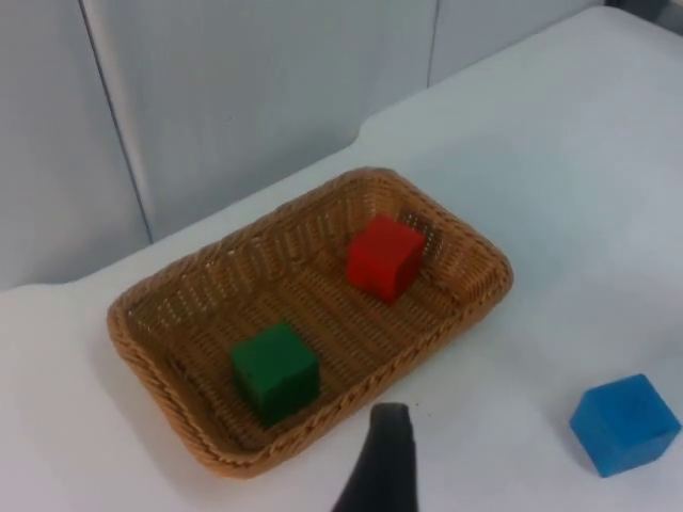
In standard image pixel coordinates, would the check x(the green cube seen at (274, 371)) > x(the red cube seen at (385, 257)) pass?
no
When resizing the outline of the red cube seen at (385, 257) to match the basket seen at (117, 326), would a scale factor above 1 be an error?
no
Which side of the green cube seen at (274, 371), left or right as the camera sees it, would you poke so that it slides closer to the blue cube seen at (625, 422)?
left
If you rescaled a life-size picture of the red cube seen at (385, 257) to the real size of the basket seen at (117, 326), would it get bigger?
yes
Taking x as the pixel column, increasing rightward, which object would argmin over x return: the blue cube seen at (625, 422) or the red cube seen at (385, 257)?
the red cube
